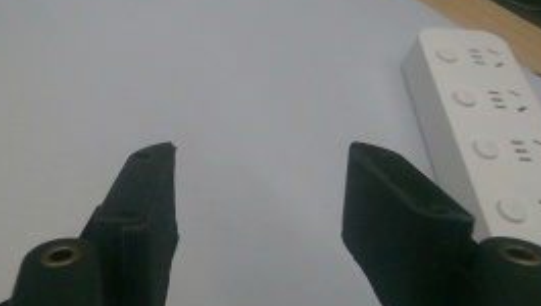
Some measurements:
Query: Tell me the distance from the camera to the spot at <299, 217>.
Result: Around 268 millimetres
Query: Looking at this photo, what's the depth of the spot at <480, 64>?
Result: Around 328 millimetres
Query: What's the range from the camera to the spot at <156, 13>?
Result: Around 363 millimetres
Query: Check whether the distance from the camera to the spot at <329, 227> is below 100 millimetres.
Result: Nope
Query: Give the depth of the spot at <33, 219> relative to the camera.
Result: Around 237 millimetres
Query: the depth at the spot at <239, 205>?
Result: Around 266 millimetres
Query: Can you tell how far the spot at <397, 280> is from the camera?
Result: Around 83 millimetres
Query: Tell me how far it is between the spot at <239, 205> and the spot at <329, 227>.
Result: Around 54 millimetres
